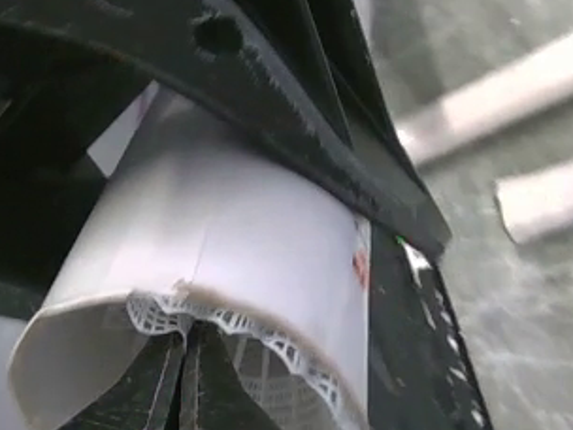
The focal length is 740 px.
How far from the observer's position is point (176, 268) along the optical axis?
0.120 meters

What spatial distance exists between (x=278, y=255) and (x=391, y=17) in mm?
337

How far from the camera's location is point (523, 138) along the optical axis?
37.9cm

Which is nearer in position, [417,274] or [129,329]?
[129,329]

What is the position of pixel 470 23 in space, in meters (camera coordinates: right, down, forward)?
(0.096, -0.101, 0.407)

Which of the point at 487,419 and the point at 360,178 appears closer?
the point at 360,178

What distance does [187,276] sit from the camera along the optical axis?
0.118 meters

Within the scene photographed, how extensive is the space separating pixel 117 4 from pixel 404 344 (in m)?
0.314

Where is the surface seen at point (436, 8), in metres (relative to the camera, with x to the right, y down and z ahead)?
(0.081, -0.113, 0.421)

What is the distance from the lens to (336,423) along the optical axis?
138 millimetres

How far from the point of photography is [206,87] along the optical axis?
131 millimetres

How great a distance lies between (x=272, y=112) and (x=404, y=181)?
0.046 metres

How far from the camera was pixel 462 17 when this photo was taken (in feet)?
1.346

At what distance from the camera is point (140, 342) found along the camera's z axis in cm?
15.2

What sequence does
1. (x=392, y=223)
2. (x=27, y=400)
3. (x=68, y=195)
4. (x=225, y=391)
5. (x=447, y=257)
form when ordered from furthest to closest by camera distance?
(x=447, y=257) → (x=68, y=195) → (x=392, y=223) → (x=27, y=400) → (x=225, y=391)

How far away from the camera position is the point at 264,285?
12.1 cm

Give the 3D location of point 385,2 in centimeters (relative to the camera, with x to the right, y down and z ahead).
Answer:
(5.6, -12.2, 44.1)

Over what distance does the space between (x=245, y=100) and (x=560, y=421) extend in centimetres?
27.4

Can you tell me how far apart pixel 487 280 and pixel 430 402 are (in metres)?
0.068

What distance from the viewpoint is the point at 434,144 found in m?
0.386

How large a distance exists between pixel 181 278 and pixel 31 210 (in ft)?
0.269

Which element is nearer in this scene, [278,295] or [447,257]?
[278,295]

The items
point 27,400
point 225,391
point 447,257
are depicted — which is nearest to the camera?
point 225,391
